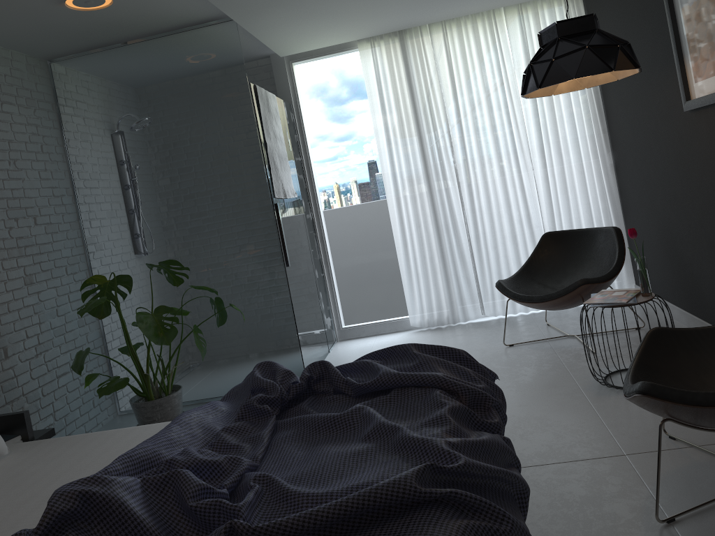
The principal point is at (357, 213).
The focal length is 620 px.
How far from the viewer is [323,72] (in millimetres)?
5339

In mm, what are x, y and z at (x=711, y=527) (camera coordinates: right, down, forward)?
(1098, 976, 1915)

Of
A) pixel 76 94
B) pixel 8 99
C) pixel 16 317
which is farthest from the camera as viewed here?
pixel 76 94

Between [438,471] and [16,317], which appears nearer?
[438,471]

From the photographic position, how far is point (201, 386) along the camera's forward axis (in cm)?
430

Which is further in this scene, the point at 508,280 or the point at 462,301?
the point at 462,301

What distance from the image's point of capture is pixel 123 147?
4288mm

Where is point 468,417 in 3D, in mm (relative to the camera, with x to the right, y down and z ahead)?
(324, 597, 1805)

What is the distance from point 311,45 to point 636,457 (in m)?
3.75

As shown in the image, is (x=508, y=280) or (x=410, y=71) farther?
(x=410, y=71)

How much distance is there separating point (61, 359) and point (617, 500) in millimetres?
3276

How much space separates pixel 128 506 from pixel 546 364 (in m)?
2.87

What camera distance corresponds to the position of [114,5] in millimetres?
3556

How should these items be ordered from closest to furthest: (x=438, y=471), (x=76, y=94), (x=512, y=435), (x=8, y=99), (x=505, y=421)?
(x=438, y=471) → (x=505, y=421) → (x=512, y=435) → (x=8, y=99) → (x=76, y=94)

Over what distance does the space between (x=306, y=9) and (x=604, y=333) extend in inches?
115

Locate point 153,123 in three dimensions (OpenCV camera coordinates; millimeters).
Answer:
(-1407, -619, 4250)

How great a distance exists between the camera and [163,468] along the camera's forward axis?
1675 mm

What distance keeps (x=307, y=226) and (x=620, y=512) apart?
3.39 metres

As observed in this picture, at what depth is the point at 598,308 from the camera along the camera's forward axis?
4819 millimetres

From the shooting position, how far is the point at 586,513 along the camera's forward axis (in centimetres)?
212

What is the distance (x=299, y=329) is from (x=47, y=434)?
1628 mm

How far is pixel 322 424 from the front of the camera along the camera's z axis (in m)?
1.87

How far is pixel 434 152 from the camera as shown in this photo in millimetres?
5138
